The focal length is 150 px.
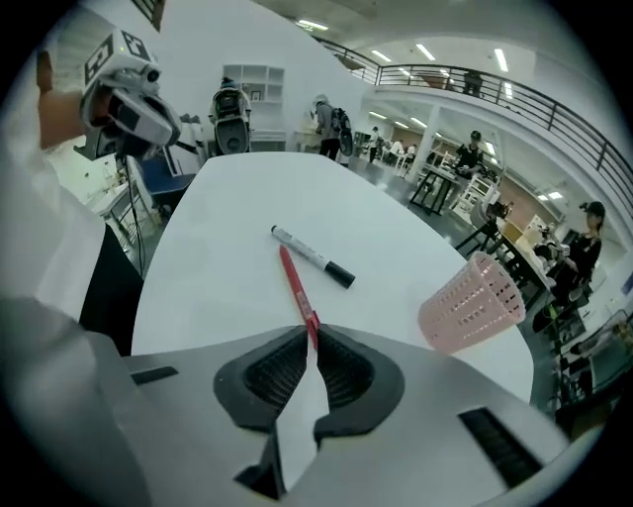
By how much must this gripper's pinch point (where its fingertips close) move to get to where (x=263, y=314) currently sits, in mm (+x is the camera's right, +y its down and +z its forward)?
(-48, 17, 46)

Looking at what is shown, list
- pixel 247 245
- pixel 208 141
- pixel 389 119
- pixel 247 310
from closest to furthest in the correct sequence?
pixel 247 310 < pixel 247 245 < pixel 208 141 < pixel 389 119

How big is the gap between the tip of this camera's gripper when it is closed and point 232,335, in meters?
0.09

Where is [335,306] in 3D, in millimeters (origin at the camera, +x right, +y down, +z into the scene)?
(26, 67, 171)

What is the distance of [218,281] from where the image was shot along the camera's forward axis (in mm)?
169

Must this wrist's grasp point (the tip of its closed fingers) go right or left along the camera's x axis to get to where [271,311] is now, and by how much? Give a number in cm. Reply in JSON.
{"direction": "left", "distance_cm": 4.0}

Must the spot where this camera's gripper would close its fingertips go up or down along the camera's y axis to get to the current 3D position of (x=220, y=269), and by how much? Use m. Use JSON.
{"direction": "up", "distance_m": 0.027}

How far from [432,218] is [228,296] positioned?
124.53 inches

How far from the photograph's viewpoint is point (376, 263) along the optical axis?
0.755 ft

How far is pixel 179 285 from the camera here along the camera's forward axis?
0.502ft

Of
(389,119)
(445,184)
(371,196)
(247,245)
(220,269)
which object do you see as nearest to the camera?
(220,269)

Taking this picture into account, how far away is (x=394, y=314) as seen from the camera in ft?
0.56

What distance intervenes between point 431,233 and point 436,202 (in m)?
3.04

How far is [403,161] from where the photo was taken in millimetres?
4286

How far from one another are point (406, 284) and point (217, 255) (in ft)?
0.94

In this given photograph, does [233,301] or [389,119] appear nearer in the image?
[233,301]

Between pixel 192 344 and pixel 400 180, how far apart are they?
489.9 cm

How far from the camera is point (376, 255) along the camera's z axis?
0.24 meters

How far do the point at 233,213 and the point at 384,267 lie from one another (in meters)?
0.29

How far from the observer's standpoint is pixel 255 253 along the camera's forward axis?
21.0 centimetres

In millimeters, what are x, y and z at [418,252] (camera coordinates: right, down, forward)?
(214, 4, 269)

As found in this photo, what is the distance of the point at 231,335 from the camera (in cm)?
13.0

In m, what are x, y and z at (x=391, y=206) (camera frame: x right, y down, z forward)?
(0.226, -0.128, 0.401)

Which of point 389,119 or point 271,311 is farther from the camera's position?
point 389,119

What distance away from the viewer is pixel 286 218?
284mm

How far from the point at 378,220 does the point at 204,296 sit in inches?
14.02

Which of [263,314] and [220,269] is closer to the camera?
[263,314]
